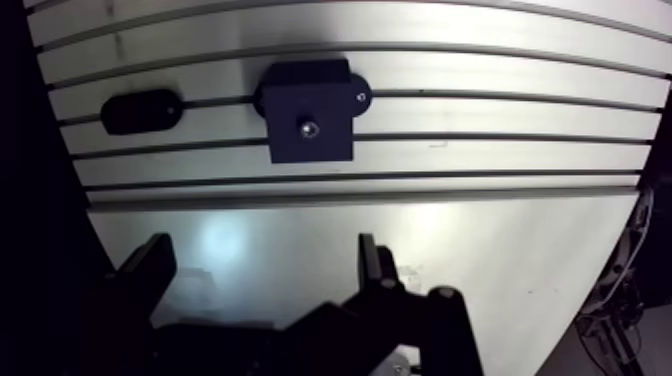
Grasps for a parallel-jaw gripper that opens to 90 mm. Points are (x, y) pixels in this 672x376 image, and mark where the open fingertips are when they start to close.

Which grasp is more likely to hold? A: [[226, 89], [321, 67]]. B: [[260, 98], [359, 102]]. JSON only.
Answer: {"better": "B", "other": "finger_hits_object"}

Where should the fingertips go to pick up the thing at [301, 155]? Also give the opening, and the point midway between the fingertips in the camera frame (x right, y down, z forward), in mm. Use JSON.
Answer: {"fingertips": [[261, 116], [360, 111]], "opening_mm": 90, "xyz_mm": [-20, -76, 338]}

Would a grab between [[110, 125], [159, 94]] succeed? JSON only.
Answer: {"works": false, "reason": "slips"}

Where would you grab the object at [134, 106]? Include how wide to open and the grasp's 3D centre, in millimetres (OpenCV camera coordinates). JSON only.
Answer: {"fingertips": [[130, 80], [144, 138]], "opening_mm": 72, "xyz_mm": [-215, -97, 376]}

